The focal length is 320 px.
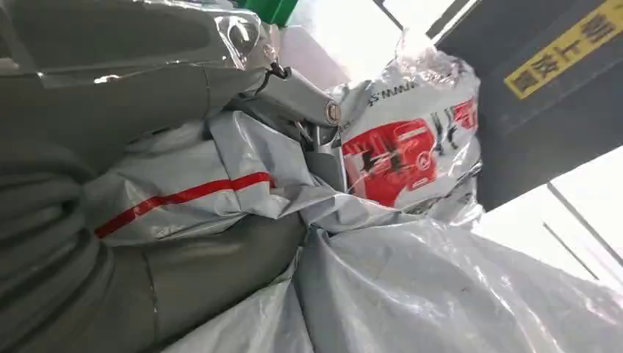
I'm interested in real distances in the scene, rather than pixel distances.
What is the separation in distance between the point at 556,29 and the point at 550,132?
2.48 inches

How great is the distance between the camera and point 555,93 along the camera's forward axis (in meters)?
0.200

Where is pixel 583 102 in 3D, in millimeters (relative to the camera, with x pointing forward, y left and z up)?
(192, -165, 47)

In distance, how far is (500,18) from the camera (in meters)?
0.206

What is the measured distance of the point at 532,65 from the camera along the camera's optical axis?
20.3cm

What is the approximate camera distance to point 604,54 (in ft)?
0.595

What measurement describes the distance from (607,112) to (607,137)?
15 mm

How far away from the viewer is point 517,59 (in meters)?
0.207

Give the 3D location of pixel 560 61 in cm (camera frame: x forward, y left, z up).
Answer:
(19.4, -15.2, 7.3)

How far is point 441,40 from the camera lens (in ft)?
0.760

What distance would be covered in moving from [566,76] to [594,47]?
1.9 cm

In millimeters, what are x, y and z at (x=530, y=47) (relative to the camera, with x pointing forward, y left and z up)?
(202, -138, 85)

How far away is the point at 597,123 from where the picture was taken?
19.1cm

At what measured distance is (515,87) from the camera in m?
0.212

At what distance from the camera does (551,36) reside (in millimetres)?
194
